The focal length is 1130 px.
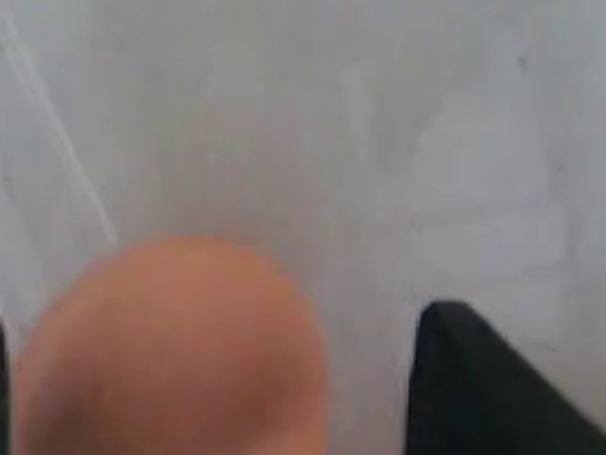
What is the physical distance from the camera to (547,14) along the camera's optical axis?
145mm

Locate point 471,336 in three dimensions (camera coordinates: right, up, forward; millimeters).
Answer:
(16, -10, 114)

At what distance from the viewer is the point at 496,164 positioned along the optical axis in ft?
0.511

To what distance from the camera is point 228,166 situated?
157 mm

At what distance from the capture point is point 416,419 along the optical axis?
122 millimetres

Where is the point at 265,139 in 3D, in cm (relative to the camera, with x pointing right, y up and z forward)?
(-0.5, 1.2, 15.5)

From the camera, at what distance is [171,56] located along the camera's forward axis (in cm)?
14.9

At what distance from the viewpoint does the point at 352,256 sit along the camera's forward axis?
16.3 centimetres

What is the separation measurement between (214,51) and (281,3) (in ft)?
0.037

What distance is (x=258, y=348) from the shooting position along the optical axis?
0.438ft

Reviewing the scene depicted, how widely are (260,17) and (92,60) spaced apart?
0.93 inches

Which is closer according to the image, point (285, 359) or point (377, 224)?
point (285, 359)

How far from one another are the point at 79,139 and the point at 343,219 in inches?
1.52

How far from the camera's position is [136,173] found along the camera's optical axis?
15.7 centimetres

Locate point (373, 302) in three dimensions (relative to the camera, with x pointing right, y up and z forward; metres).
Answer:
(0.010, -0.011, 0.167)

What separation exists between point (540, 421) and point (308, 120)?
0.066 metres

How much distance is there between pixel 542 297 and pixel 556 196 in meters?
0.016

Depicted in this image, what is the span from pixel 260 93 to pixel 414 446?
0.052 metres

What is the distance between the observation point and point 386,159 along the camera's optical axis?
156 mm

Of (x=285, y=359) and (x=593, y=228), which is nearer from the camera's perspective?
(x=285, y=359)
